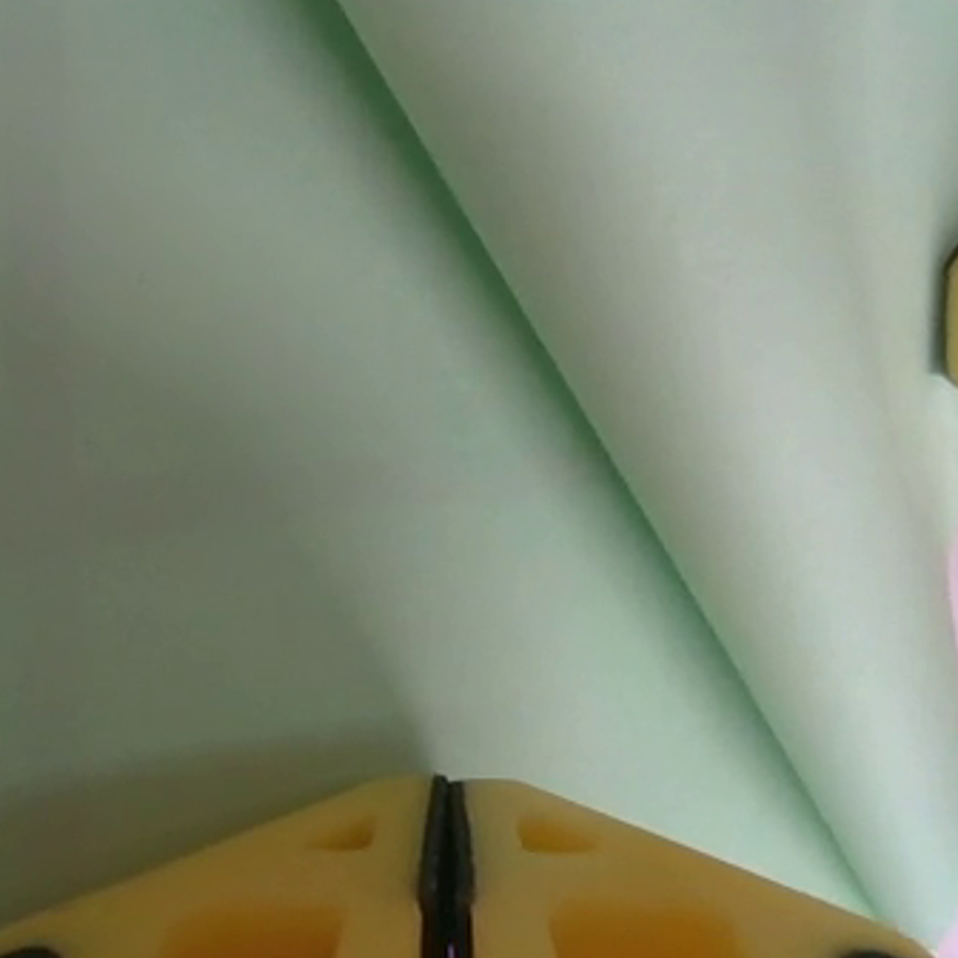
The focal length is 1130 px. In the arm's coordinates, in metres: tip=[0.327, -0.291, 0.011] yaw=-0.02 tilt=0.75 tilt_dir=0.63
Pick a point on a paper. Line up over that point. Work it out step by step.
Paper: at (240, 300)
Where the gripper would land: (425, 819)
Offset right in the image: about -0.018 m
Offset up in the image: about 0.043 m
Image right, in the arm's axes = (cos(yaw), sin(yaw)) = (cos(-0.02), sin(-0.02)) = (1.000, -0.020)
Image up, in the arm's axes = (-sin(yaw), cos(yaw)) = (0.020, 1.000)
Move = offset right * image right + offset up * image up = -0.018 * (1.000, -0.020) + 0.043 * (0.020, 1.000) = (-0.017, 0.043) m
Goal = tip + move = (0.327, -0.291) + (-0.017, 0.043) = (0.310, -0.248) m
Distance to move = sqrt((-0.017)^2 + 0.043^2) = 0.046 m
Lined up to begin with (within 0.02 m)? 0.046 >= 0.02, so no
